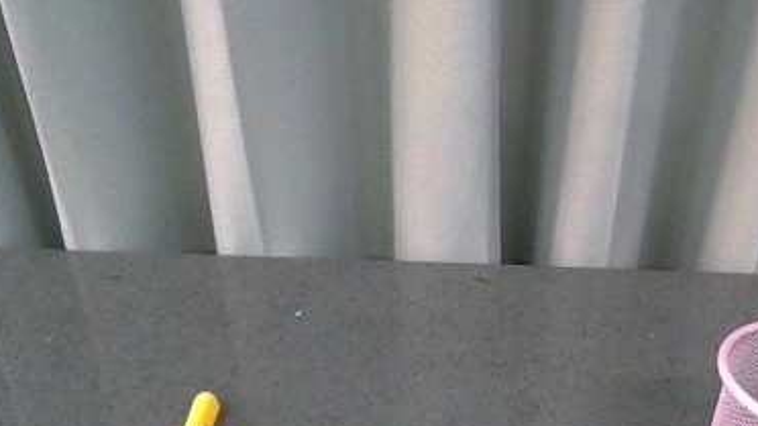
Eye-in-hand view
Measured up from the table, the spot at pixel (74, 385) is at 0.0 in.
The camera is 12.5 in above the table.
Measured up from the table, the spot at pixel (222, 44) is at 7.0 in.
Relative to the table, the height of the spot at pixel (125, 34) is 6.9 in.
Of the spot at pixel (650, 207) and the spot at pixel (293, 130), the spot at pixel (293, 130) is higher.
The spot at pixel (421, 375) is 0.0 in above the table.
